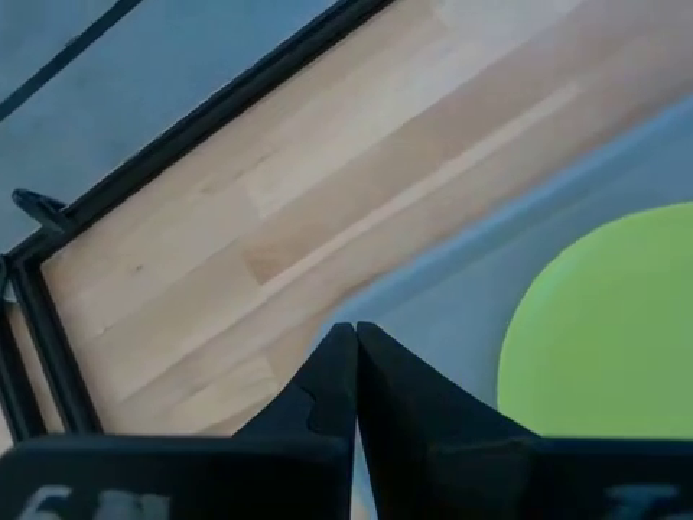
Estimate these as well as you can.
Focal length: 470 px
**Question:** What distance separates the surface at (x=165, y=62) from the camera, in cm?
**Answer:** about 137.3 centimetres

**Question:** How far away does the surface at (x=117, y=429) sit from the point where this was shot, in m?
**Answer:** about 0.383 metres

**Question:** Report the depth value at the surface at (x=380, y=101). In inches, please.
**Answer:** about 15.4 inches

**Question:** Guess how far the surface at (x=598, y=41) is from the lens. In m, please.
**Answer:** about 0.366 metres

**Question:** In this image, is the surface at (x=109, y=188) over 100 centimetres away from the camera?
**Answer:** no

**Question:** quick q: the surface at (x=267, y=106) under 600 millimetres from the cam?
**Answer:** yes

